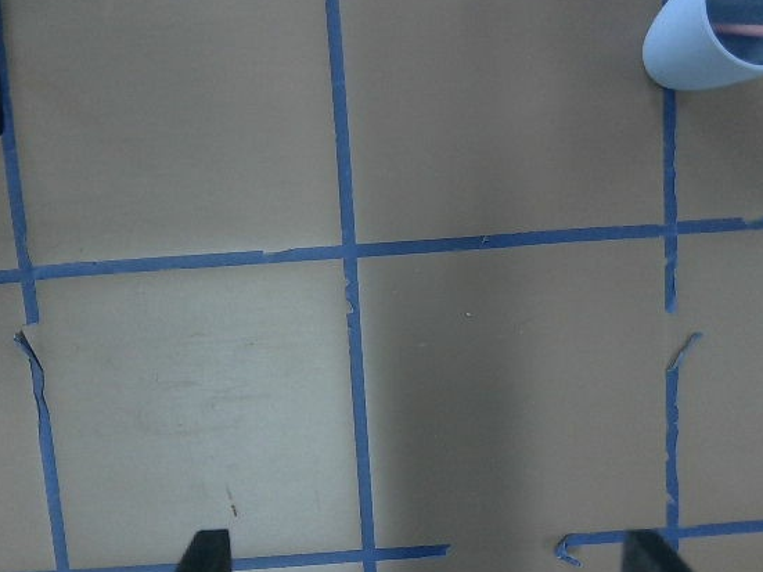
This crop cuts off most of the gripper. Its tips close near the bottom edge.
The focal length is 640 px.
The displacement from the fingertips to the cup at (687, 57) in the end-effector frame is 18.2cm to the right, 19.0cm up and 26.3cm forward.
